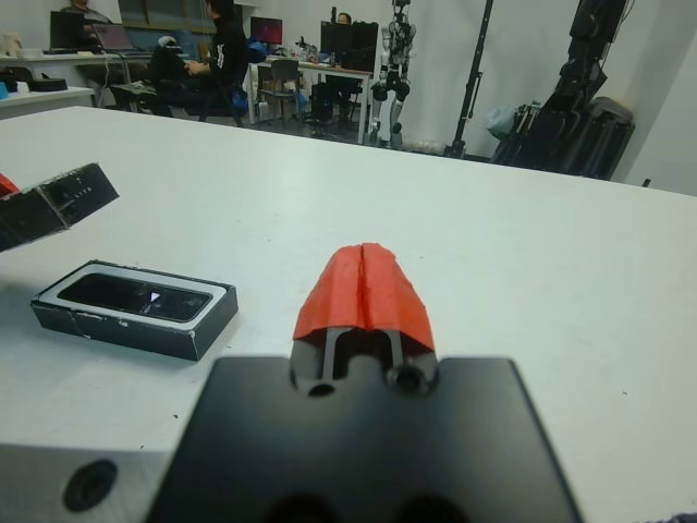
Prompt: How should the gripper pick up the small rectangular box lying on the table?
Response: Open the fingers, grip the box gently across its narrower sides, and avoid squeezing hard enough to crush it.

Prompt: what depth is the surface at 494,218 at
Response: Approx. 401 mm

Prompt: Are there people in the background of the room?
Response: Yes, there are people sitting at desks in the background.

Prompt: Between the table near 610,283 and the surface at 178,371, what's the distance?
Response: Approx. 361 mm

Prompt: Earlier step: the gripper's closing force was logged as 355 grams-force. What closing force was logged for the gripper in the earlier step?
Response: The logged closing force was 355 grams-force.

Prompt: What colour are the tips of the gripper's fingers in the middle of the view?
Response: Orange-red

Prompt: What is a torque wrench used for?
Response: A torque wrench is used to tighten a bolt or nut to a specific torque.

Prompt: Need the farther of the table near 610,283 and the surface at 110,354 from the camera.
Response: The table near 610,283

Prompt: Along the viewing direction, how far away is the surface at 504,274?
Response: Approx. 300 mm

